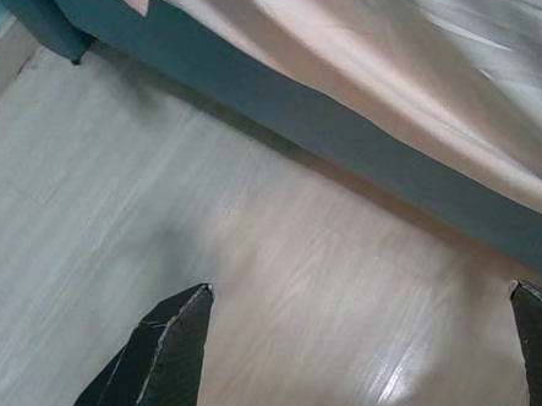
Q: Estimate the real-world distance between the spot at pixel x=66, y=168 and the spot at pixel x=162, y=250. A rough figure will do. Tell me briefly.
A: ~202 mm
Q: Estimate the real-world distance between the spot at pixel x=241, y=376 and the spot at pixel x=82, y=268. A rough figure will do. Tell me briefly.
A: ~276 mm
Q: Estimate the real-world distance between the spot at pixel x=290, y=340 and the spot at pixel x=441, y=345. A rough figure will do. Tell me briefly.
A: ~202 mm
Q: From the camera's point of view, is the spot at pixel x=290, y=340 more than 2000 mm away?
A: No.
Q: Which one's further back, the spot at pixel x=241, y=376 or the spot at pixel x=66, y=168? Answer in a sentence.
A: The more distant is the spot at pixel x=66, y=168.
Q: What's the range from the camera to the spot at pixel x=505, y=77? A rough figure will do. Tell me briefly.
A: About 296 mm from the camera.
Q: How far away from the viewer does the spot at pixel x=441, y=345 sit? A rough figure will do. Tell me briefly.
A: 635 mm.
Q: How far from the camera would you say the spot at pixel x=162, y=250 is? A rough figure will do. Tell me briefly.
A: Approximately 711 mm.
